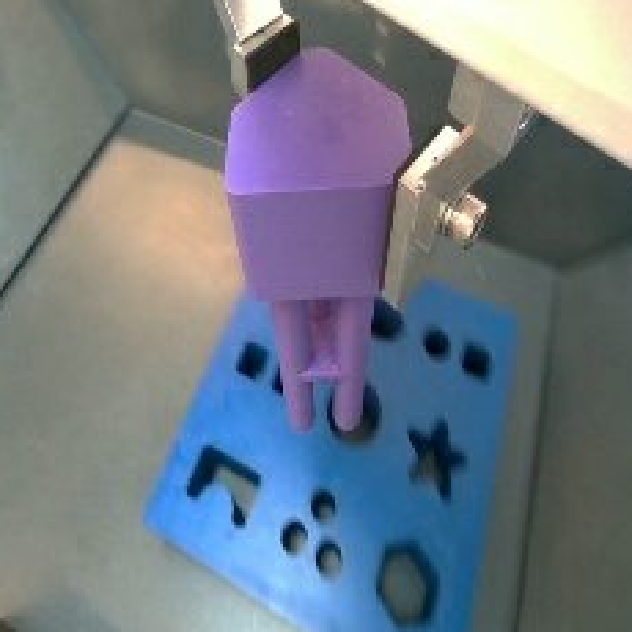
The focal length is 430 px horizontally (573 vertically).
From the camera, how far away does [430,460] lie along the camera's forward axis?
0.37 metres

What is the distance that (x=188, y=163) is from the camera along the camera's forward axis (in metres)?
0.51

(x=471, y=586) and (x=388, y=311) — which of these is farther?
(x=388, y=311)

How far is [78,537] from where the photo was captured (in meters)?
0.35

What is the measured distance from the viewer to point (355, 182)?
4.32 inches

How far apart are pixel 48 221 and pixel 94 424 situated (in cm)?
20.9

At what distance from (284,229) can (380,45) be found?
31.3 centimetres

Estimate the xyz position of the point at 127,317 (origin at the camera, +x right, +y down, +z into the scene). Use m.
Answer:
(-0.191, 0.001, 0.431)

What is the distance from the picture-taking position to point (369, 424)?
1.230ft

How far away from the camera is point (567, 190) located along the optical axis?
0.38 meters

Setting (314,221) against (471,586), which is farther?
(471,586)

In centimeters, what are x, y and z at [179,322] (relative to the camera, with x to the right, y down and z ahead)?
(-13.6, 0.5, 42.7)

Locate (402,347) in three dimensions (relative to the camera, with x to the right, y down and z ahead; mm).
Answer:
(71, 19, 355)

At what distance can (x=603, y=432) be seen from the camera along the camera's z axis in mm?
327

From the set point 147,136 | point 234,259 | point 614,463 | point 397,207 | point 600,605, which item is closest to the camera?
point 397,207

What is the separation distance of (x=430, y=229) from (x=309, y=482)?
23.7 cm

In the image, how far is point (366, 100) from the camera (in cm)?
12.3

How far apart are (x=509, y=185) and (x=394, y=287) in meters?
0.33

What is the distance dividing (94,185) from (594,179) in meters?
0.52

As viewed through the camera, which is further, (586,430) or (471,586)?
(586,430)

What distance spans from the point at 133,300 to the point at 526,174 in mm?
392

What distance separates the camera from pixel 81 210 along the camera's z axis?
1.592 ft

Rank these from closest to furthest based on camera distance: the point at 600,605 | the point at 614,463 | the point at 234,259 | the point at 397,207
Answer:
the point at 397,207
the point at 600,605
the point at 614,463
the point at 234,259
